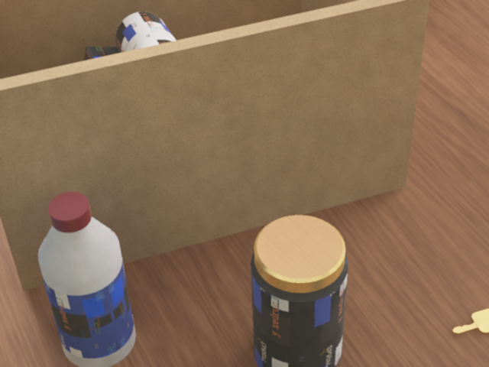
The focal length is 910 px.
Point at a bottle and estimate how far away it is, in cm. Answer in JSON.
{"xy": [86, 284], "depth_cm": 68.1}
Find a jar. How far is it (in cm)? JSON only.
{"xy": [299, 293], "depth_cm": 65.2}
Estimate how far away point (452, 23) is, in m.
1.104
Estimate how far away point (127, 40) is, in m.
0.871
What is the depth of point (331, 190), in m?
0.867
